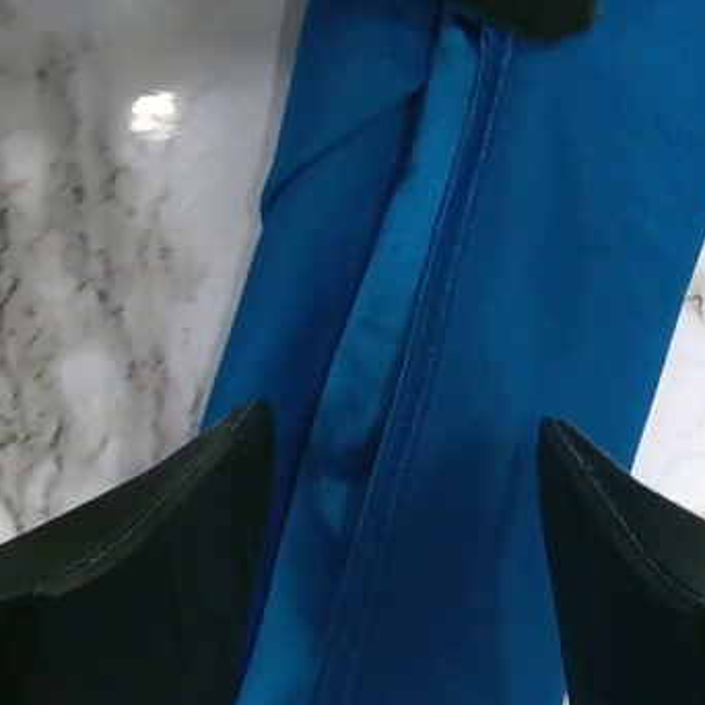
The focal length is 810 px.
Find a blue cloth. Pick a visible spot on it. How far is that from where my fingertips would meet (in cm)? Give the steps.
Where the fingertips would meet: pixel (399, 439), depth ≈ 14.9 cm
Blue cloth: pixel (491, 203), depth ≈ 16.2 cm
Ahead = object depth - fingertip depth = 16.2 - 14.9 = 1.3 cm
Right of the fingertips ≈ 1.8 cm
Down from the fingertips ≈ -4.6 cm
Distance = sqrt(ahead^2 + right^2 + down^2) = sqrt(1.3^2 + 1.8^2 + (-4.6)^2) = 5.1 cm
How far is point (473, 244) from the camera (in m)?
0.162
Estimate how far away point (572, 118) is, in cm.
16.4
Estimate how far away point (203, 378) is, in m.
0.160
